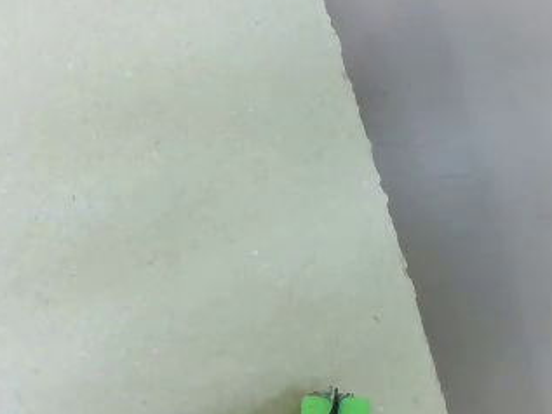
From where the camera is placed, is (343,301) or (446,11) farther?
(446,11)

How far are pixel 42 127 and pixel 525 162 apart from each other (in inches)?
6.42

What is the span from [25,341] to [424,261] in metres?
0.142

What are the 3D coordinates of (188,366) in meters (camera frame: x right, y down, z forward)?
(-0.020, 0.036, 0.139)

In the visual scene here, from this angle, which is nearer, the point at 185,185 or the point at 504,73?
the point at 185,185

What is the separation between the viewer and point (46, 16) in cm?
13.4

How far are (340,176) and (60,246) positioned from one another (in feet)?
0.216

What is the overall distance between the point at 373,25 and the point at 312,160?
0.092 metres

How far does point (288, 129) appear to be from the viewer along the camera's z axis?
14.7cm

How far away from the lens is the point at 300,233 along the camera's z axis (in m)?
0.144

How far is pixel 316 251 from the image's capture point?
14.5 centimetres

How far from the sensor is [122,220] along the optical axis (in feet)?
0.451

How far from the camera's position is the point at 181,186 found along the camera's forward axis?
140 mm

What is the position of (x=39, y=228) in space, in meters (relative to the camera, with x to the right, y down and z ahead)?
(-0.053, 0.004, 0.133)

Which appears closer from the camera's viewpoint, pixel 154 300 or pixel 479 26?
pixel 154 300

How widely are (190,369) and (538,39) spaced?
167 mm

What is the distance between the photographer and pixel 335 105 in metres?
0.150

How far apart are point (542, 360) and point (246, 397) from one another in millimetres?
135

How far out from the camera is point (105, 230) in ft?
0.448

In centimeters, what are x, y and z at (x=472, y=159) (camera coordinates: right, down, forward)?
(7.0, -1.8, 21.7)

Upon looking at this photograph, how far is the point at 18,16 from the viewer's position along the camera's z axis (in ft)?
0.435
